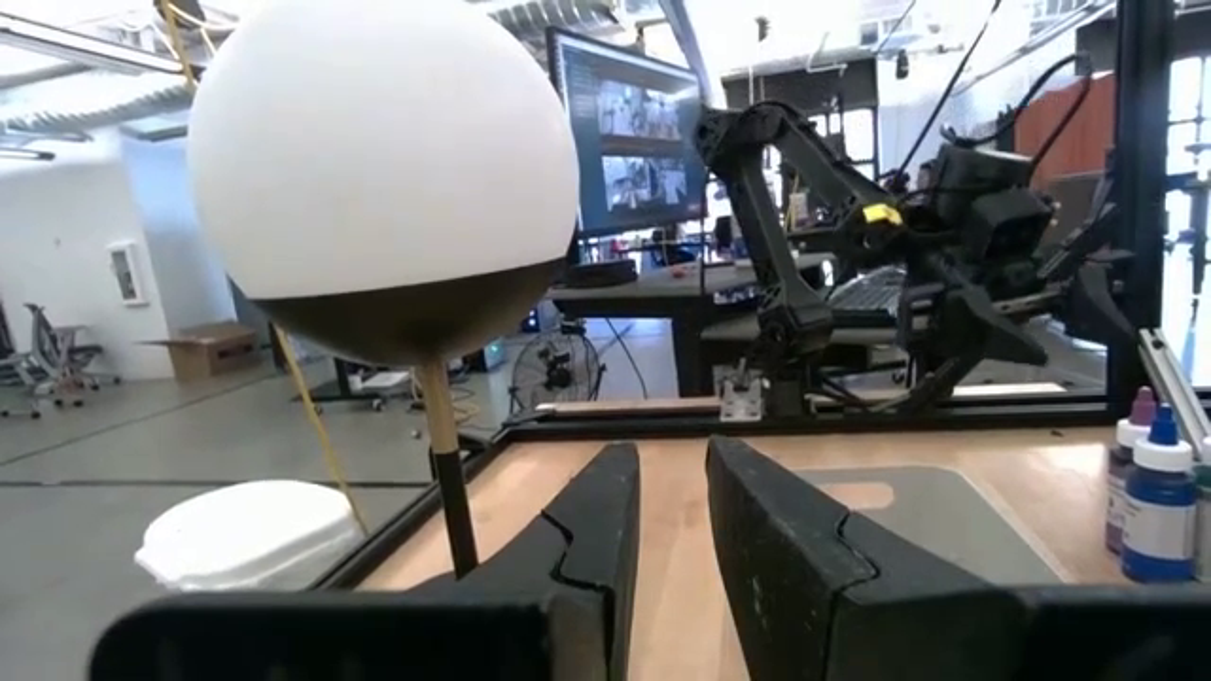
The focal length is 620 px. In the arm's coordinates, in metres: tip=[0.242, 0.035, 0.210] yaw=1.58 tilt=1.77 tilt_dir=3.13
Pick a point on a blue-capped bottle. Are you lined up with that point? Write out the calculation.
Blue-capped bottle: at (1158, 528)
Spot straight below the gripper: below the image
Error right in the image ≈ 0.312 m
Error up in the image ≈ 0.250 m
Image right, in the arm's axes = (cos(yaw), sin(yaw)) = (cos(1.58), sin(1.58)) = (-0.009, 1.000)
Image up, in the arm's axes = (-sin(yaw), cos(yaw)) = (-1.000, -0.009)
Move = error right × image right + error up × image up = 0.312 × (-0.009, 1.000) + 0.250 × (-1.000, -0.009) = (-0.253, 0.310) m
New position = tip + move = (0.242, 0.035) + (-0.253, 0.310) = (-0.011, 0.345) m
Distance to move = √((-0.253)² + 0.310²) = 0.400 m
Lined up (within 0.02 m)? 0.400 ≥ 0.02, so no
